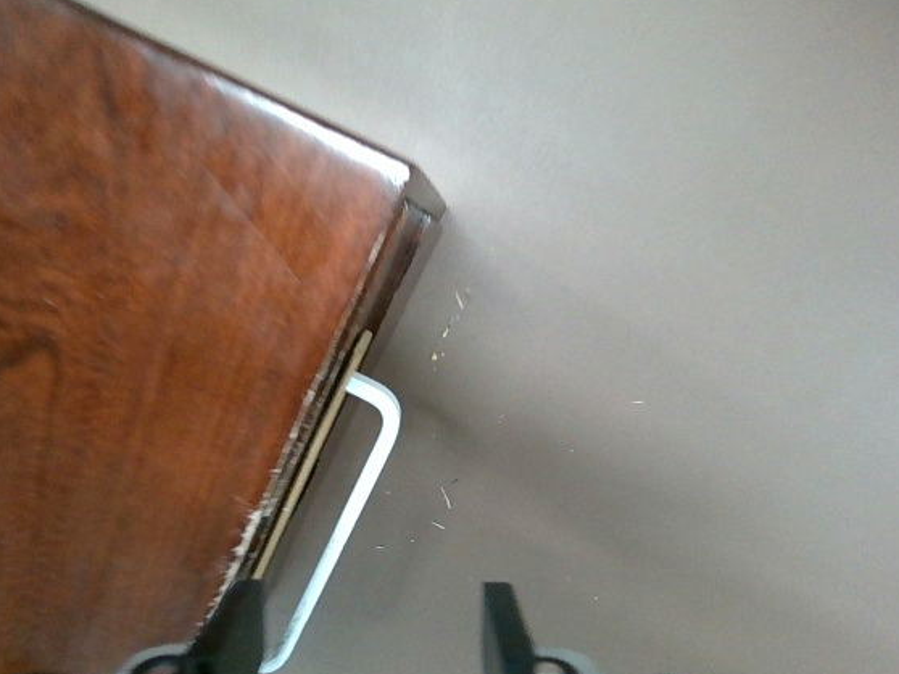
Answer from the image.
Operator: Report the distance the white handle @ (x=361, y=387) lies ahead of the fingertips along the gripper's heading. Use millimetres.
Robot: Approximately 123 millimetres.
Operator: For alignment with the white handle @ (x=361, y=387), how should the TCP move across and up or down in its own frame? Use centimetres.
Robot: Left 1.2 centimetres and up 4.9 centimetres.
